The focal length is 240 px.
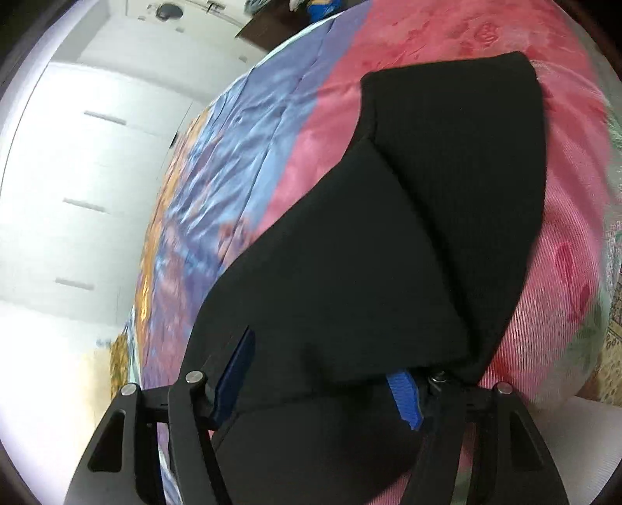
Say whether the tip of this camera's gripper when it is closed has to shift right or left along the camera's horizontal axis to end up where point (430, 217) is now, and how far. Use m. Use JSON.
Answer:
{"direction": "right", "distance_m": 0.056}

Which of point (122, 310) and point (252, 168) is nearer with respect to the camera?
point (252, 168)

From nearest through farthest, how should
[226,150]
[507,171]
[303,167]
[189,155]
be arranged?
1. [507,171]
2. [303,167]
3. [226,150]
4. [189,155]

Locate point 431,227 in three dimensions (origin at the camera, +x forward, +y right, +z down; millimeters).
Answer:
(105, 57, -19)

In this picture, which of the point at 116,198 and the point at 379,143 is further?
the point at 116,198

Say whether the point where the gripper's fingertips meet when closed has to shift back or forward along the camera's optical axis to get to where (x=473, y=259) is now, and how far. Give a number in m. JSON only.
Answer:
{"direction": "back", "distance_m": 0.040}

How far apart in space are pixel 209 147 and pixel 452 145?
572 millimetres

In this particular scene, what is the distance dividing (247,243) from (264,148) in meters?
0.13

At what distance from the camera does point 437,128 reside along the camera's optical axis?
0.10 meters

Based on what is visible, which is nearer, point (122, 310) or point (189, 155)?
point (189, 155)

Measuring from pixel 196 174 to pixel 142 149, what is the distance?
1.72 metres

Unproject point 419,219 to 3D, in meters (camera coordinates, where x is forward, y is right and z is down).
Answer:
(0.106, 0.051, -0.023)

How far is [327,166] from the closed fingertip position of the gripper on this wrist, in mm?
134

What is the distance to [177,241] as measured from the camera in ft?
1.73

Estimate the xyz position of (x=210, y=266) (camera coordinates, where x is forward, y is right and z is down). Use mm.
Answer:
(345, -159, -1)

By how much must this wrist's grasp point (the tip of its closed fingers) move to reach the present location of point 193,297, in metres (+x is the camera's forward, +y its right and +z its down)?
(0.258, -0.217, 0.018)

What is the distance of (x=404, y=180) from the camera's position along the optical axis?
0.12m

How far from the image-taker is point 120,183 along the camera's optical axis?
146.9cm

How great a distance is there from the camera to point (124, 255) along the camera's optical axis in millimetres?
1716

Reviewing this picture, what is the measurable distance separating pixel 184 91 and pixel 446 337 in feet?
9.02

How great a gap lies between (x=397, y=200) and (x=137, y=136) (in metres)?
2.29

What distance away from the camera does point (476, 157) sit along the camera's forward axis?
8.6 cm

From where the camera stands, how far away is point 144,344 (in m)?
0.81

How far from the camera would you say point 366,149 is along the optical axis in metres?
0.13

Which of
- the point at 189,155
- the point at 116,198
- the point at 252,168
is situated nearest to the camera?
the point at 252,168

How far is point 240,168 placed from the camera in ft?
1.07

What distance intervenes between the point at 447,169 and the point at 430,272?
0.172 feet
